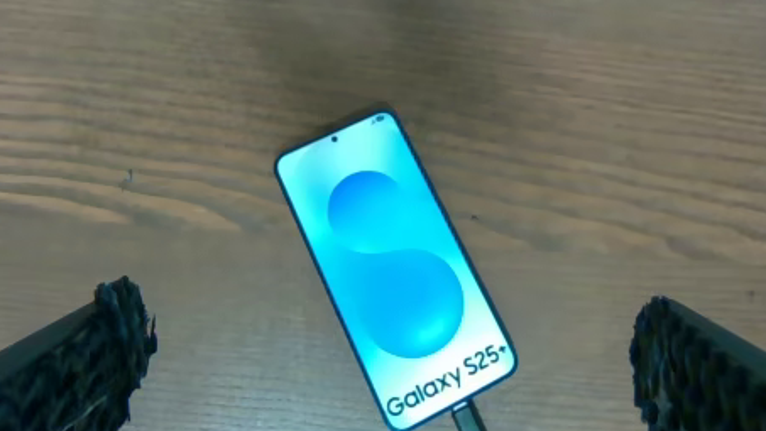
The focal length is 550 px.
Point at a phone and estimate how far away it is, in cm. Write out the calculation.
Pixel: (430, 340)
Opposite edges: (325, 135), (458, 401)
Size in the image = √((458 - 325)² + (401 - 135)²) = 297 px
Physical size ≈ 15.5 cm
Distance = focal length · physical size / size in the image = 550 · 15.5 / 297 = 28.7 cm
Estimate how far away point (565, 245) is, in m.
0.310
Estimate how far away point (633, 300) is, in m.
0.304
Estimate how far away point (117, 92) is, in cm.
31.8
